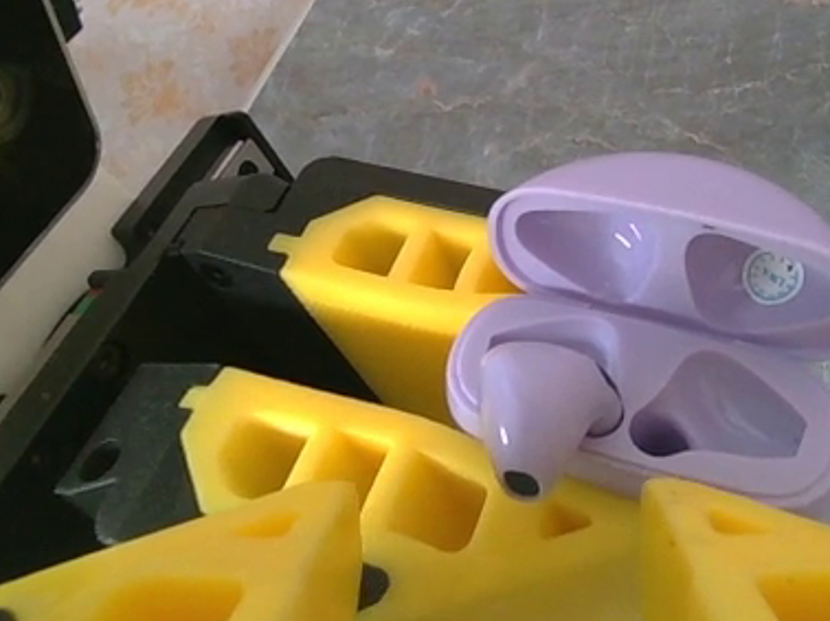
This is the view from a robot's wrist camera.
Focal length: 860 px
the lilac case at pixel x=784, y=444 horizontal side vs hand	right
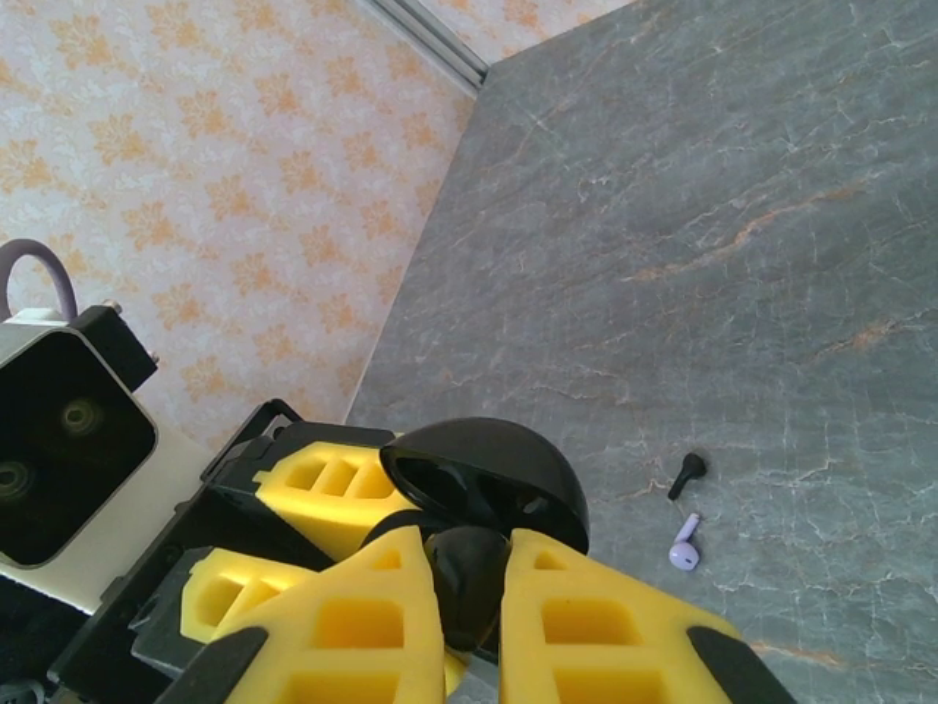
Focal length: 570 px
the lilac earbud at pixel x=685, y=543 horizontal side vs hand	right
